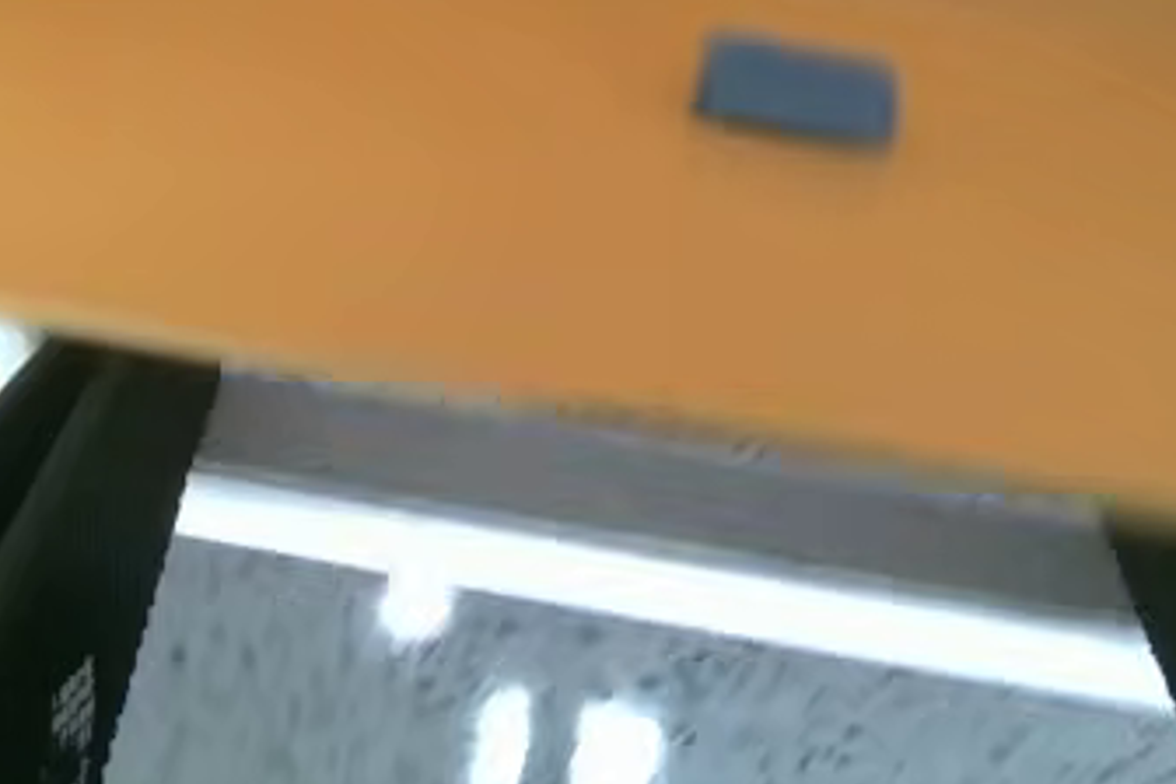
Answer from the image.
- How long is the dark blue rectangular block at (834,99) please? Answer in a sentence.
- The object referred to as the dark blue rectangular block at (834,99) is roughly 1.5 cm long.
